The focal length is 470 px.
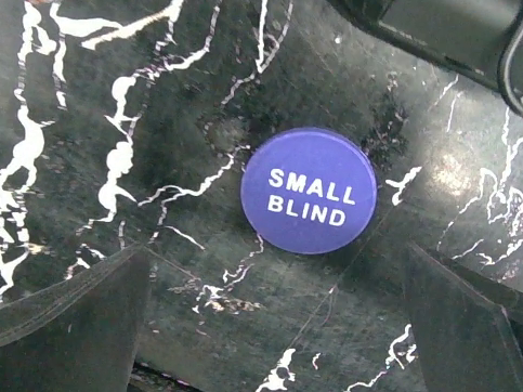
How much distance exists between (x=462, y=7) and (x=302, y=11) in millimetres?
48

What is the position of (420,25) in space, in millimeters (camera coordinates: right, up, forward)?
(43, 46, 123)

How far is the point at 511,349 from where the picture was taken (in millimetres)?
78

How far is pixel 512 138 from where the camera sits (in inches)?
5.94

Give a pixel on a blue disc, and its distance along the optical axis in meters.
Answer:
(308,189), 0.165 meters

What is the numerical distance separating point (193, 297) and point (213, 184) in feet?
0.171

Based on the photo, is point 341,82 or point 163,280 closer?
point 341,82

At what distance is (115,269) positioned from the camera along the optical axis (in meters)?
0.121

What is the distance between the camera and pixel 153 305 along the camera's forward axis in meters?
0.200

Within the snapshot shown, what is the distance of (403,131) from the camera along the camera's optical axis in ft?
0.508

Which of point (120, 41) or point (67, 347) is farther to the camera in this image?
point (120, 41)

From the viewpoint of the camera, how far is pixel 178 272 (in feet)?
0.624

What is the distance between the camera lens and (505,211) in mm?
162

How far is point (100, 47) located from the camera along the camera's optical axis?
0.510 feet

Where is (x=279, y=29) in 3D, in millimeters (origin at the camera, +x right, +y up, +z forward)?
(6, 52, 146)

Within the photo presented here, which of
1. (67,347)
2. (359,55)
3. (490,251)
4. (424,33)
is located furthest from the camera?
(490,251)

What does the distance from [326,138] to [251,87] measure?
1.19 inches

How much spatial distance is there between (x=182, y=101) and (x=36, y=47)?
51 mm
